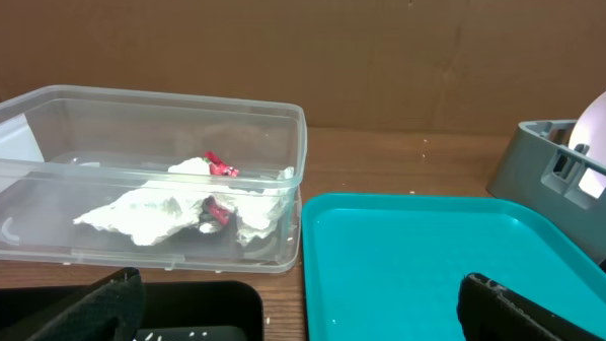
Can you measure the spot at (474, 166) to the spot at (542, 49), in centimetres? 26.0
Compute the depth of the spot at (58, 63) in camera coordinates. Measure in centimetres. 52.7
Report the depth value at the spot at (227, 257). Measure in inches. 12.0
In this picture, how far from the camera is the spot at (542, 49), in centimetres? 58.1
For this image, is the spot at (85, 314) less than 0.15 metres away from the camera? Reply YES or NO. YES.
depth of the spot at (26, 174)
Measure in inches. 9.9
